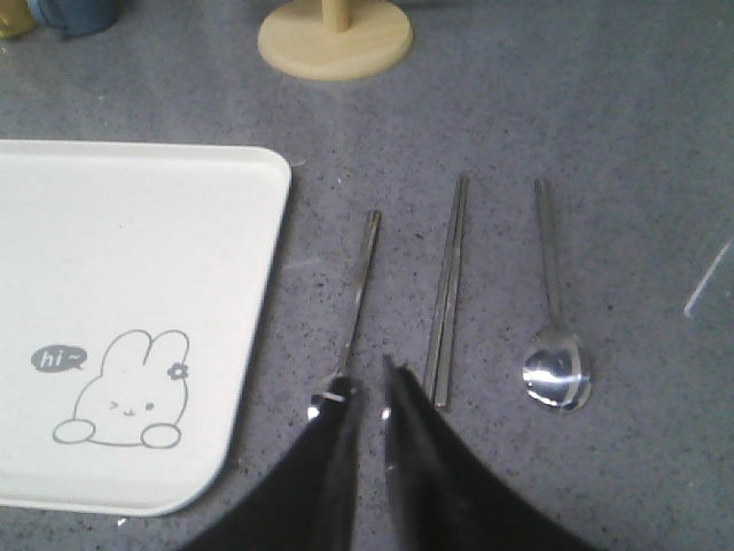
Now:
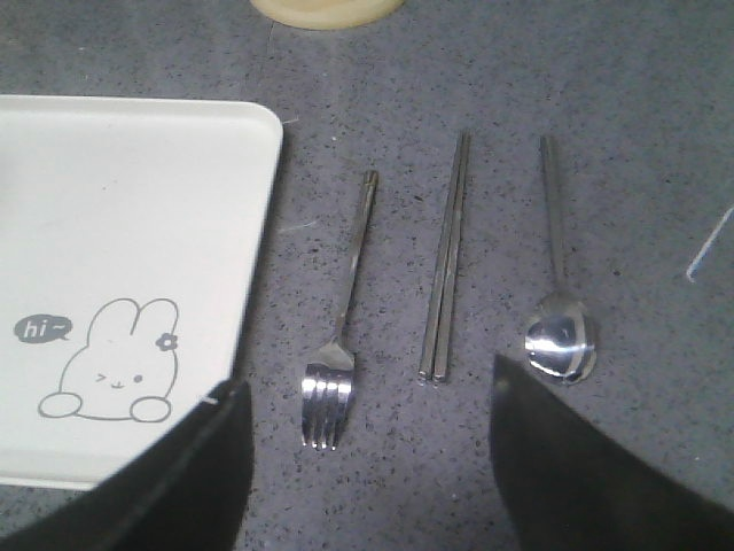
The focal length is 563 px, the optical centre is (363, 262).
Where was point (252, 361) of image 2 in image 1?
[260, 389]
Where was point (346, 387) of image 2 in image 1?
hidden
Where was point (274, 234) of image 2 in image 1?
[282, 270]
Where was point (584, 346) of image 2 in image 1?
[580, 376]
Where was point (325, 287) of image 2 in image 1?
[330, 320]
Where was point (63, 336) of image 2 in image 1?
[78, 366]
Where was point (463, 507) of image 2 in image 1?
hidden
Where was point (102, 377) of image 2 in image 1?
[115, 404]
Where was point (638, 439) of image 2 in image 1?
[633, 466]
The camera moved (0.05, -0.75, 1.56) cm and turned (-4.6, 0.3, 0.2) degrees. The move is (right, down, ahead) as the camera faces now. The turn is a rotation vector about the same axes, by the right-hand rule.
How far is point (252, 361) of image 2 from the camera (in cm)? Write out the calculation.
In image 1: (260, 389)
Lens distortion: small
Corrected for the turn = (260, 389) rotated by (4.6, -0.3, -0.2) degrees = (259, 343)
Disparity in y = 343 - 361 = -18 px
Pixels from centre = 343 - 262 = 81 px
Depth = (focal length · move down - pixels from centre · move ahead) / disparity = (563 · (-0.75) - 81 · 1.56) / (-18) = (-422.25 - 126.36) / (-18) = -548.61 / (-18) = 30.5 cm
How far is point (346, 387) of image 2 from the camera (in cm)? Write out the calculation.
In image 1: hidden, so can't triangulate
Estimated depth ≈ 28.7 cm
